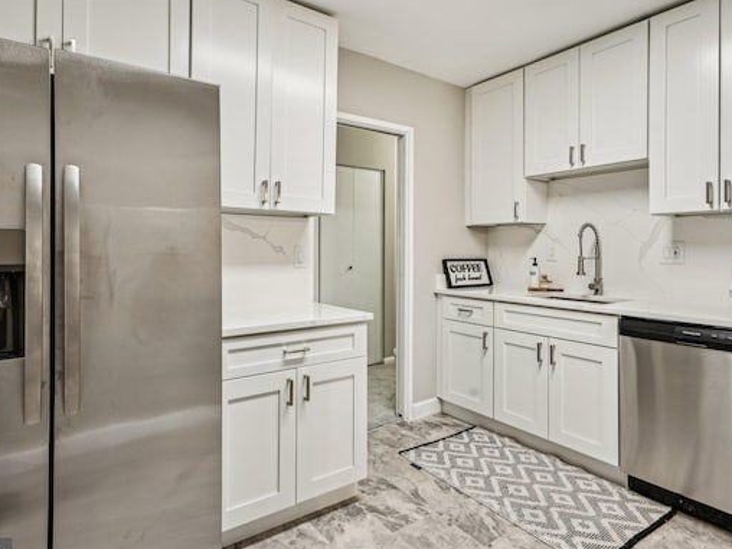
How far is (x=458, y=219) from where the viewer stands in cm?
356

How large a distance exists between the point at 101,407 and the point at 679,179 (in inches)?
108

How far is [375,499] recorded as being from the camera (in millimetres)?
2250

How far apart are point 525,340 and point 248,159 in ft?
6.26

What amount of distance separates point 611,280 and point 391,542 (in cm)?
211

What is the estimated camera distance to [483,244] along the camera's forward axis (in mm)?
3725

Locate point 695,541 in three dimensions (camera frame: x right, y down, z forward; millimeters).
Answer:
(1380, 1115, 1906)

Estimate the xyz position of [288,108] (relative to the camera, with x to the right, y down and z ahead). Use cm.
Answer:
(-39, -84, 229)

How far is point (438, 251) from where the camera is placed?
3.43m

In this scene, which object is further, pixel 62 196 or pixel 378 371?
pixel 378 371

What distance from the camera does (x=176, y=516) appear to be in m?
1.55

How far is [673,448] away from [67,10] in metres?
3.17

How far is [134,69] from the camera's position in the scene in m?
1.43

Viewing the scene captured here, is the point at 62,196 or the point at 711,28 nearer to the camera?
the point at 62,196

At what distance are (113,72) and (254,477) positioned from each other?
1.57 metres

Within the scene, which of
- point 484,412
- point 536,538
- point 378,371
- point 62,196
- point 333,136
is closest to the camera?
point 62,196

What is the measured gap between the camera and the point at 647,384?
219 centimetres

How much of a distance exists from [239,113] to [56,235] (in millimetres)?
1085

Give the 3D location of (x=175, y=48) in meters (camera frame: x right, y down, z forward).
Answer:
(-0.83, -0.98, 1.95)

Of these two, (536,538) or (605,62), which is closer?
(536,538)

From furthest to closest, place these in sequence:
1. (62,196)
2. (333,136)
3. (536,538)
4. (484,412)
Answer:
(484,412), (333,136), (536,538), (62,196)

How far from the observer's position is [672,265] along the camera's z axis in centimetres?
265

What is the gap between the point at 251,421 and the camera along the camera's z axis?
1.88 meters
